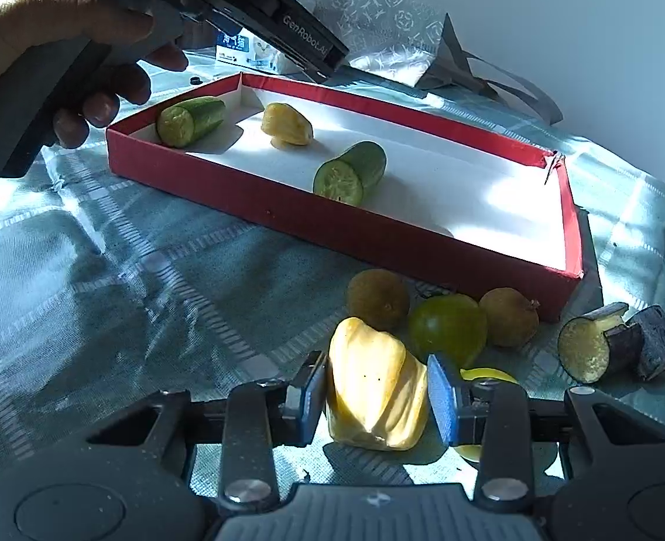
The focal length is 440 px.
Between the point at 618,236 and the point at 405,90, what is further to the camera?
the point at 405,90

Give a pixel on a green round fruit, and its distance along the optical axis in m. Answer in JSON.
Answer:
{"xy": [449, 326], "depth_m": 0.178}

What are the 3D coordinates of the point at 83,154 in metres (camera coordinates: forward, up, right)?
(0.306, 0.091, -0.204)

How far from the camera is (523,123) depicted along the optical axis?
534mm

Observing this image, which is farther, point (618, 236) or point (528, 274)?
point (618, 236)

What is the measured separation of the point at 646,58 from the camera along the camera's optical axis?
1.752 ft

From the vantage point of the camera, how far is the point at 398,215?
0.284 meters

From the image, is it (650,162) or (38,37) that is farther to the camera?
(650,162)

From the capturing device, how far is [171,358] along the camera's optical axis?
17.4 cm

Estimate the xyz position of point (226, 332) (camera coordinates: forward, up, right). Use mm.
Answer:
(191, -27, -47)

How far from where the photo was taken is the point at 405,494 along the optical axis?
0.186ft

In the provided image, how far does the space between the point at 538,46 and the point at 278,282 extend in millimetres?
727

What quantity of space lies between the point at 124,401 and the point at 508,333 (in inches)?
6.71

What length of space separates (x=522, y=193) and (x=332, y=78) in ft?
1.095

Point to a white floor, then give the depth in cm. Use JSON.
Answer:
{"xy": [422, 191], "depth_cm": 31.5}

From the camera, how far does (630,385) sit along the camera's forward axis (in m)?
0.188

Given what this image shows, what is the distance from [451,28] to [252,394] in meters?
0.571

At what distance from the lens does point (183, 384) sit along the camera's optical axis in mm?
165

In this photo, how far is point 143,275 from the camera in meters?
0.211
